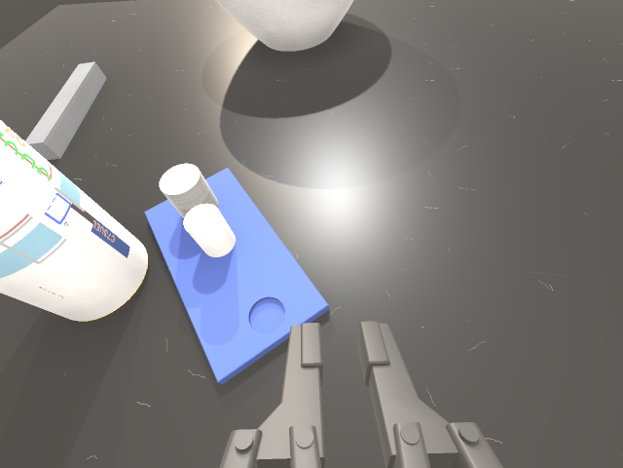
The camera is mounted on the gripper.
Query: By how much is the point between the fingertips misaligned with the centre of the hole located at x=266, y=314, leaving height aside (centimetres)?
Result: 5.2
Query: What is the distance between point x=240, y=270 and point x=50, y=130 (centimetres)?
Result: 25.6
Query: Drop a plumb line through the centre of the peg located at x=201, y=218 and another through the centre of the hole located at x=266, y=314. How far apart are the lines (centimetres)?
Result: 6.5
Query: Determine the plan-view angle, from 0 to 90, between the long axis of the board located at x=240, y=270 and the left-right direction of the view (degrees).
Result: 56
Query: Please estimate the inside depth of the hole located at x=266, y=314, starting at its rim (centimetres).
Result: 0.3
